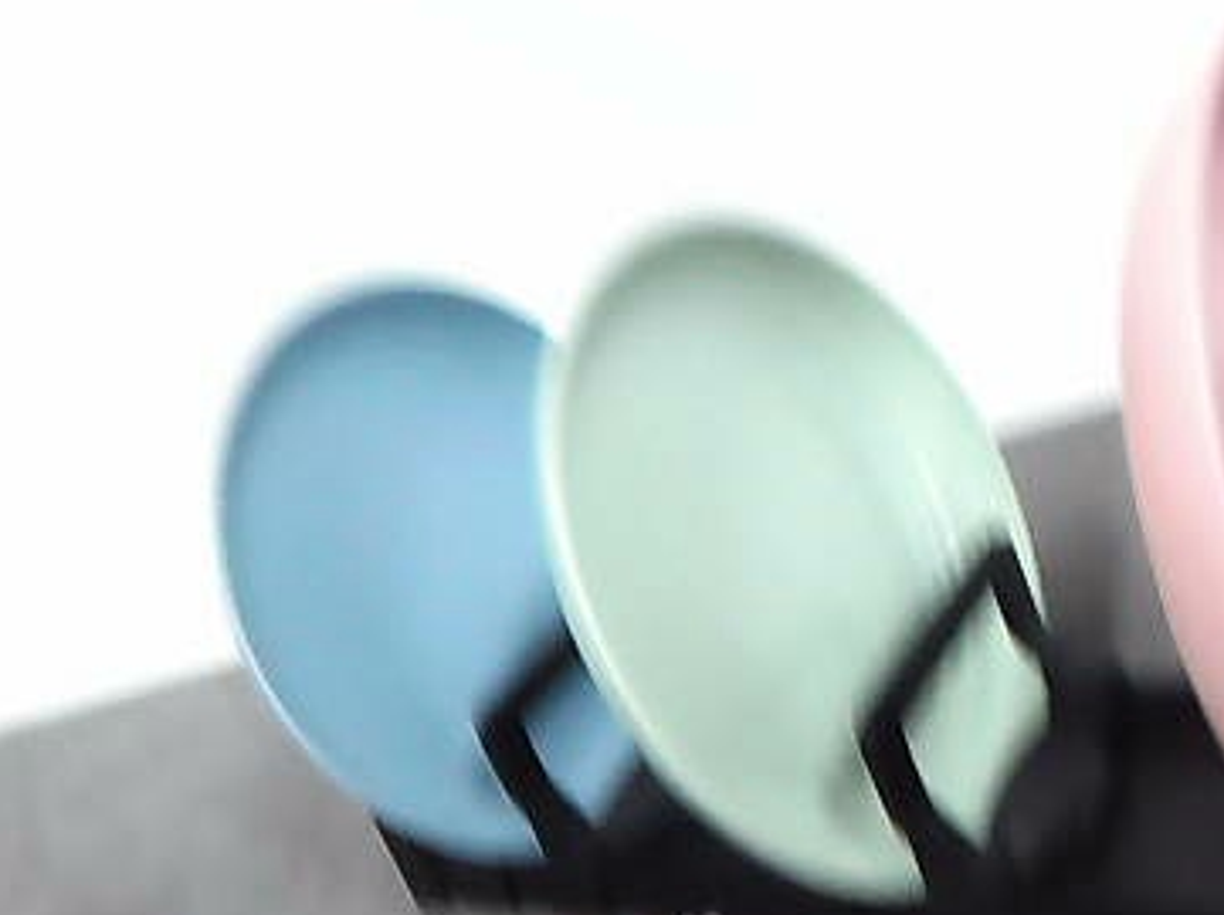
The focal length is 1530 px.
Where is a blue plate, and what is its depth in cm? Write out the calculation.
Pixel: (381, 503)
Opposite edges: (389, 289), (389, 825)
Span in the image = 825 - 289 = 536 px
Real span ≈ 18.6 cm
Depth = focal length * real span / span in the image = 1530 * 18.6 / 536 = 53.1 cm
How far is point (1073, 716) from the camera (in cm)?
46.3
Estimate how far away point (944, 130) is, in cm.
68.5
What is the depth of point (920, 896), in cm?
42.2
